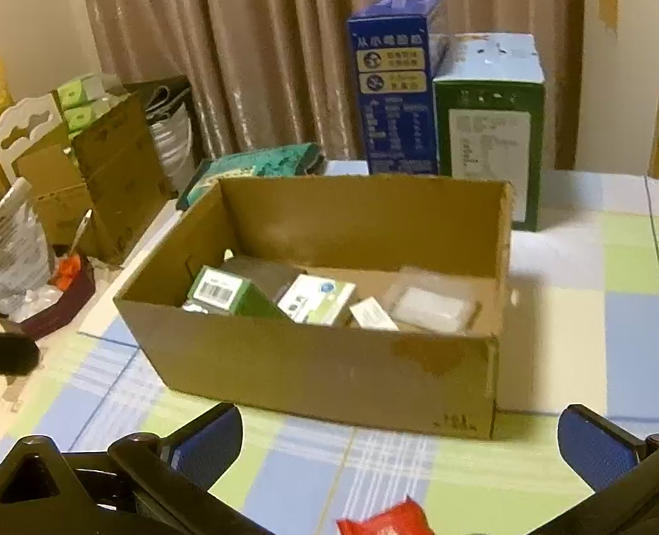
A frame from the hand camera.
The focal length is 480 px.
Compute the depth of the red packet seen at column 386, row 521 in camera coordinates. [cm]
That's 31.3cm.
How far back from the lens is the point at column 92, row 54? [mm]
The camera is 1772mm from the point at column 92, row 54.
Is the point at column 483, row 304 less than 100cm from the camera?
Yes.
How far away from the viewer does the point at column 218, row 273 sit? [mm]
I'd estimate 385mm.
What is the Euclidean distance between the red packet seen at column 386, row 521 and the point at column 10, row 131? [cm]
157.5cm or so.
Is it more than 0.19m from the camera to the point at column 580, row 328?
Yes.
